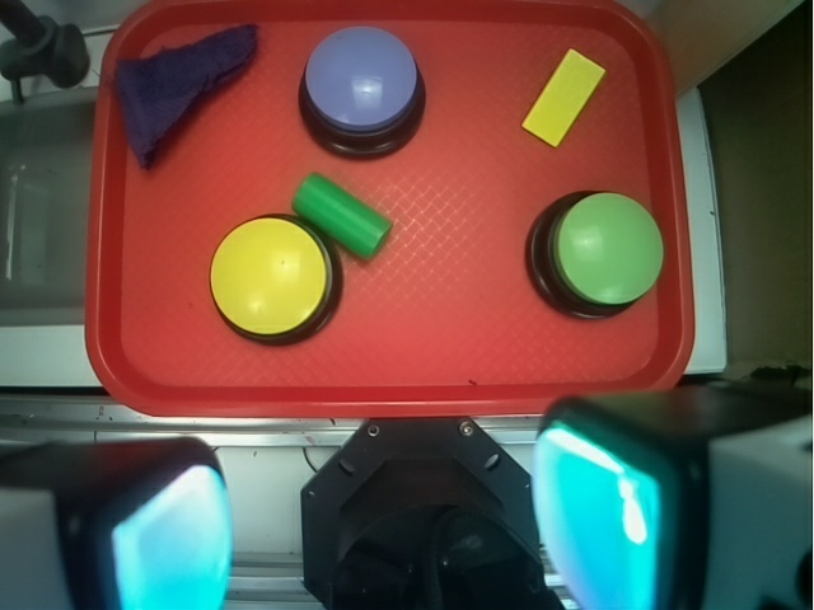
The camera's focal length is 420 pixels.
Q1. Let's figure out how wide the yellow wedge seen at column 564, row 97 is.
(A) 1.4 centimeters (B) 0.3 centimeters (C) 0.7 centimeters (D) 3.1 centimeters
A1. D

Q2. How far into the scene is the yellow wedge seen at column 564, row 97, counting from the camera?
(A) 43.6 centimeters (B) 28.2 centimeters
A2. B

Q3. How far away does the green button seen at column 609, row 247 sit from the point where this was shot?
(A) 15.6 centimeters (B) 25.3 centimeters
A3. B

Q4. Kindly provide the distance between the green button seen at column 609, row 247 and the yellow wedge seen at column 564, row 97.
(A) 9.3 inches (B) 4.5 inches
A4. B

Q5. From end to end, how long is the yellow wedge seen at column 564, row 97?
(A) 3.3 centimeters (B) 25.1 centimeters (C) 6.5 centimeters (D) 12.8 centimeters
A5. C

